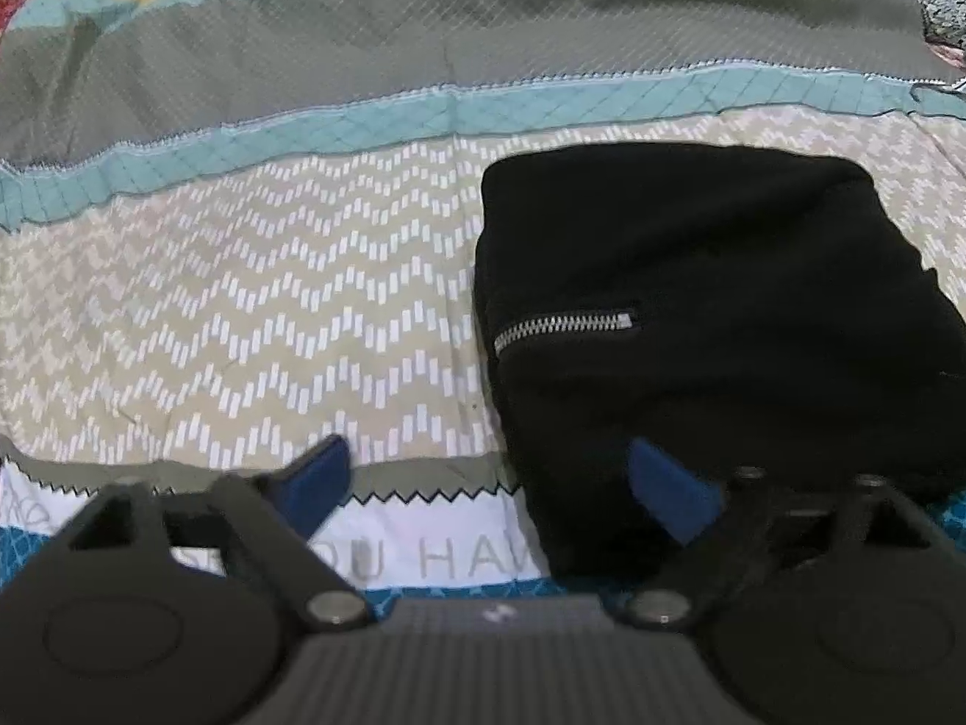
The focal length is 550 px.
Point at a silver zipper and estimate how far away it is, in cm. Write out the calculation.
Position in the image: (576, 323)
Edges: (494, 341), (631, 313)
Size in the image = √((631 - 494)² + (341 - 313)²) = 140 px
Physical size ≈ 5.7 cm
Depth = focal length · physical size / size in the image = 550 · 5.7 / 140 = 22.4 cm
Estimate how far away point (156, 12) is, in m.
0.529
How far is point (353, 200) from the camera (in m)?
0.375
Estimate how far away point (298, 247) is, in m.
0.343
